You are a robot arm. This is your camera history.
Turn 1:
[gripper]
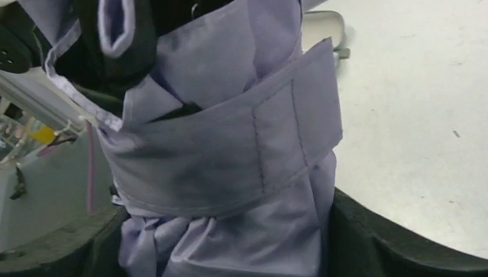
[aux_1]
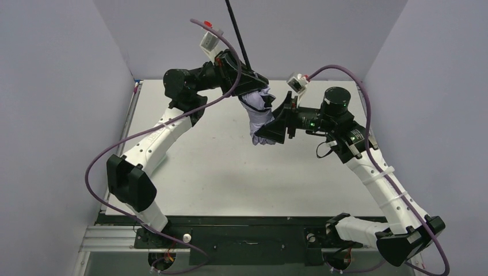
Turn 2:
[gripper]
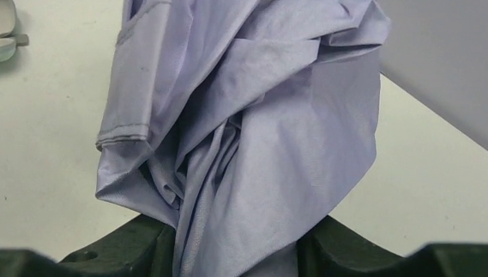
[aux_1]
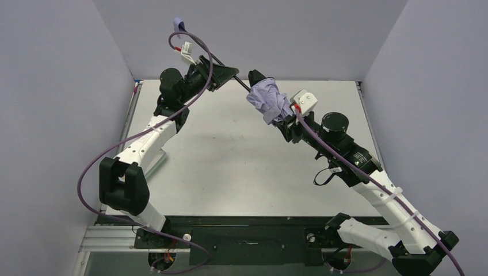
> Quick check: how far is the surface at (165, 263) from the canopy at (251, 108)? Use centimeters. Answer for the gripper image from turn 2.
about 4.3 centimeters
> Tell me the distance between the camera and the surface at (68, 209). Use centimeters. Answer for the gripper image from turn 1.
about 76.2 centimeters
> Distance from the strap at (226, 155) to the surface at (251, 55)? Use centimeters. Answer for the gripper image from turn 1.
about 2.5 centimeters
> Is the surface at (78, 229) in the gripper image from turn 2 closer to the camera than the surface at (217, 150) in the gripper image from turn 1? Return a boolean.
false
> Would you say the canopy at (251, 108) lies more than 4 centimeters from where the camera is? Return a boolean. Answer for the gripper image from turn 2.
true
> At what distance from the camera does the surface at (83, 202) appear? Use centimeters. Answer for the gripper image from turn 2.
about 47.6 centimeters
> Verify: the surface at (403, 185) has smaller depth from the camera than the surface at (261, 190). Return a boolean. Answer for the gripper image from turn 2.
false
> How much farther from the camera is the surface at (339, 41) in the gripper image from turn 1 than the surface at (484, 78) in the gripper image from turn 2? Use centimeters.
9.5 centimeters
